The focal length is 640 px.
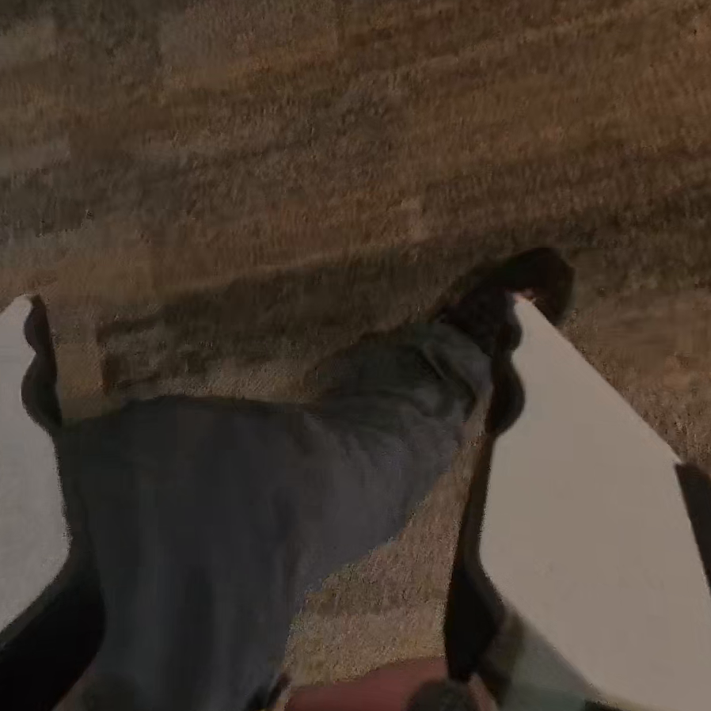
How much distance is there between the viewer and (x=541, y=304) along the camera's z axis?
873 mm

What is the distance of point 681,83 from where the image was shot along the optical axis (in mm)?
920

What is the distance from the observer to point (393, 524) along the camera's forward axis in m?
0.579

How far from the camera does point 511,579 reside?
7.4 cm

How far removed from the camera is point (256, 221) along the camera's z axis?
0.954 metres

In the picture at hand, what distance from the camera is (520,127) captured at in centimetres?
93.3

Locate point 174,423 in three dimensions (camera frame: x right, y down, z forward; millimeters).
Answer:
(-106, 39, 355)

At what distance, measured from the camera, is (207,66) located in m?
0.975

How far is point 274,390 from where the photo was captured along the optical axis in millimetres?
936

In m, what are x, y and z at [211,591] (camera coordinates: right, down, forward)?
(-0.071, 0.113, 0.300)

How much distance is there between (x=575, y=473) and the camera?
9.1 centimetres

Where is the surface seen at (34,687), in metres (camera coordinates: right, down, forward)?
(-0.034, 0.035, 0.063)
